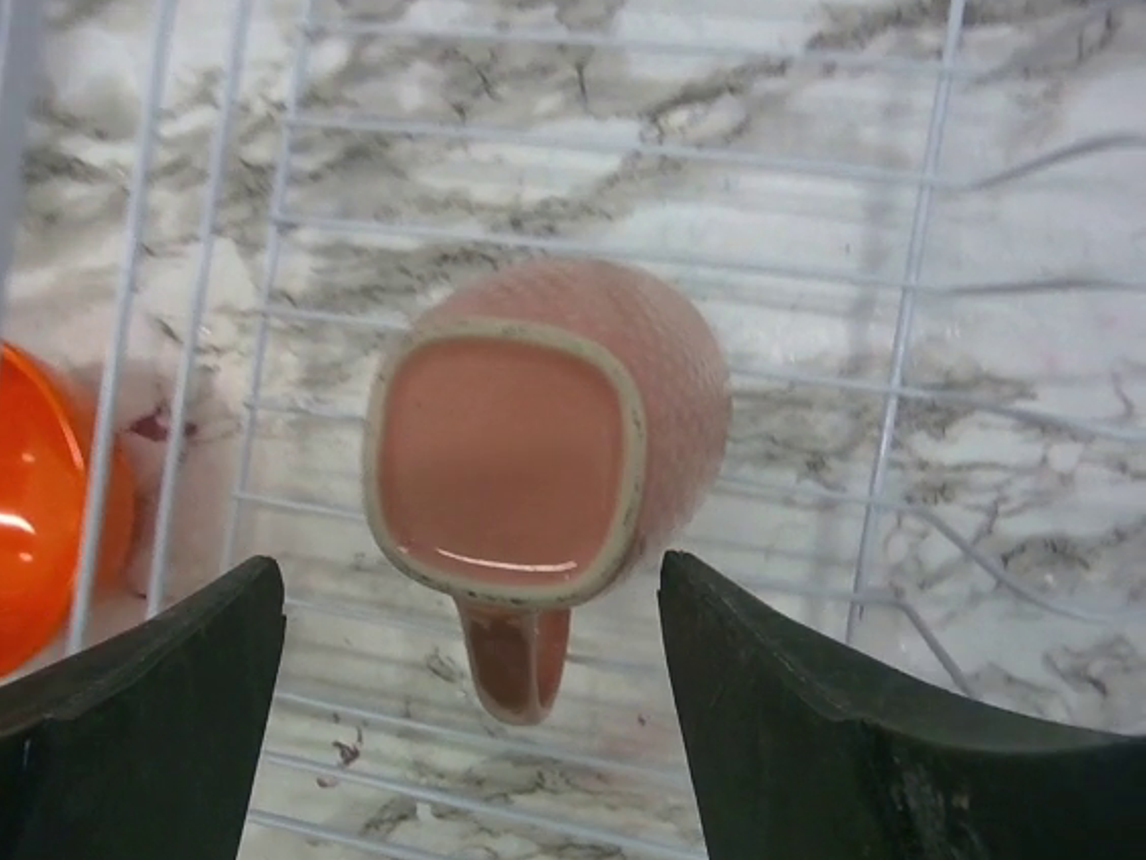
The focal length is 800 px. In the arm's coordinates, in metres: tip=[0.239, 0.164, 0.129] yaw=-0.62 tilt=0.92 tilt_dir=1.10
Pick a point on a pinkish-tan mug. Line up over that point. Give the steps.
Pinkish-tan mug: pixel (547, 425)
Going straight down, the gripper lands at: (468, 575)
Gap right in the image ≈ 0.017 m
Gap up in the image ≈ 0.026 m
Image right, in the arm's axes = (cos(yaw), sin(yaw)) = (cos(-0.62), sin(-0.62)) = (0.814, -0.581)
Image up, in the arm's axes = (-sin(yaw), cos(yaw)) = (0.581, 0.814)
Move = gap right · image right + gap up · image up = 0.017 · (0.814, -0.581) + 0.026 · (0.581, 0.814) = (0.029, 0.011) m
New position = tip + move = (0.239, 0.164) + (0.029, 0.011) = (0.268, 0.175) m
Length of the move = √(0.029² + 0.011²) = 0.031 m
Lined up before moving (within 0.02 m)? 0.031 ≥ 0.02, so no
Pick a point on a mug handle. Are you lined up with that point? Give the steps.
Mug handle: pixel (517, 647)
Going straight down, the gripper lands at: (468, 575)
Gap right in the image ≈ 0.007 m
Gap up in the image ≈ -0.016 m
Image right, in the arm's axes = (cos(yaw), sin(yaw)) = (cos(-0.62), sin(-0.62)) = (0.814, -0.581)
Image up, in the arm's axes = (-sin(yaw), cos(yaw)) = (0.581, 0.814)
Move = gap right · image right + gap up · image up = 0.007 · (0.814, -0.581) + (-0.016) · (0.581, 0.814) = (-0.004, -0.017) m
New position = tip + move = (0.239, 0.164) + (-0.004, -0.017) = (0.235, 0.147) m
Length of the move = √((-0.004)² + (-0.017)²) = 0.017 m
Lined up (within 0.02 m)? 0.017 < 0.02, so yes
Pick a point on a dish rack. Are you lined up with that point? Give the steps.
Dish rack: pixel (864, 511)
Going straight down, the gripper lands at: (468, 575)
Gap right in the image ≈ 0.098 m
Gap up in the image ≈ 0.009 m
Image right, in the arm's axes = (cos(yaw), sin(yaw)) = (cos(-0.62), sin(-0.62)) = (0.814, -0.581)
Image up, in the arm's axes = (-sin(yaw), cos(yaw)) = (0.581, 0.814)
Move = gap right · image right + gap up · image up = 0.098 · (0.814, -0.581) + 0.009 · (0.581, 0.814) = (0.085, -0.050) m
New position = tip + move = (0.239, 0.164) + (0.085, -0.050) = (0.324, 0.114) m
Length of the move = √(0.085² + (-0.050)²) = 0.099 m
Lined up (within 0.02 m)? 0.099 ≥ 0.02, so no
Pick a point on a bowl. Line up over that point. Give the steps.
Bowl: pixel (45, 515)
Going straight down, the gripper lands at: (468, 575)
Gap right in the image ≈ -0.165 m
Gap up in the image ≈ 0.010 m
Image right, in the arm's axes = (cos(yaw), sin(yaw)) = (cos(-0.62), sin(-0.62)) = (0.814, -0.581)
Image up, in the arm's axes = (-sin(yaw), cos(yaw)) = (0.581, 0.814)
Move = gap right · image right + gap up · image up = -0.165 · (0.814, -0.581) + 0.010 · (0.581, 0.814) = (-0.128, 0.104) m
New position = tip + move = (0.239, 0.164) + (-0.128, 0.104) = (0.111, 0.268) m
Length of the move = √((-0.128)² + 0.104²) = 0.165 m
Lined up before moving (within 0.02 m)? 0.165 ≥ 0.02, so no
